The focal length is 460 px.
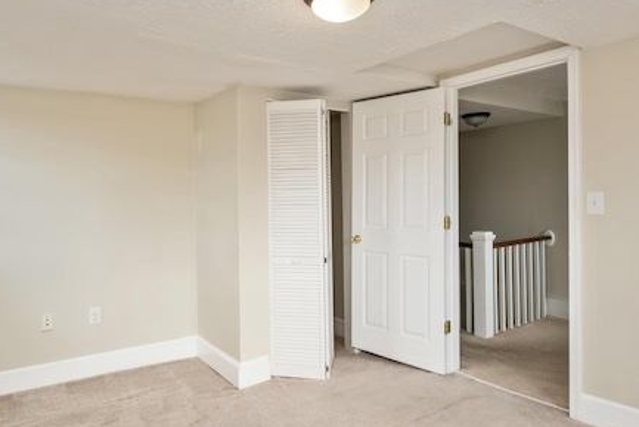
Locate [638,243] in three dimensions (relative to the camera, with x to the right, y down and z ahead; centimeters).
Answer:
(159, 15, 239)

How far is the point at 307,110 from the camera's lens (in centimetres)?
317

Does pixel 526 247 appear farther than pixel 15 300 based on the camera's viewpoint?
Yes

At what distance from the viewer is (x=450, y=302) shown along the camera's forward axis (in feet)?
10.8

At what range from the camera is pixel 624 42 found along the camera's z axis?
2390mm

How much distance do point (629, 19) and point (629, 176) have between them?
755mm

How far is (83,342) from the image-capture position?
126 inches

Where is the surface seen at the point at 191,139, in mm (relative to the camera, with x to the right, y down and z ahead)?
(-1040, -595, 3603)

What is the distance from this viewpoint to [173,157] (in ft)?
11.6

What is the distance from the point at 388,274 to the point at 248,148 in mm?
1422

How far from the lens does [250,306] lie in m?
3.14

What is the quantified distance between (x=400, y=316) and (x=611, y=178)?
1.66 meters

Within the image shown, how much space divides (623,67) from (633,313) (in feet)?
4.10

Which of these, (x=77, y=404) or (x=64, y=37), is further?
(x=77, y=404)

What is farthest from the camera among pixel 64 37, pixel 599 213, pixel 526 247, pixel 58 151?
pixel 526 247

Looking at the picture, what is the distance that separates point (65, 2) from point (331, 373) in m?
2.75

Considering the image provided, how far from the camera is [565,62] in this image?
2.62 m

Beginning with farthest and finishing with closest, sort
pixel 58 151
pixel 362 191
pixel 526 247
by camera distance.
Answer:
1. pixel 526 247
2. pixel 362 191
3. pixel 58 151

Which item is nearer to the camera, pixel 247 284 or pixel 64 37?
pixel 64 37

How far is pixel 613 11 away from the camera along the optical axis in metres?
2.03

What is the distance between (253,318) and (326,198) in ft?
3.26

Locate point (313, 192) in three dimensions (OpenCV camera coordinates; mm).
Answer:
(-48, -146, 3188)

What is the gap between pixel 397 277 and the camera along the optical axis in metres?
3.47
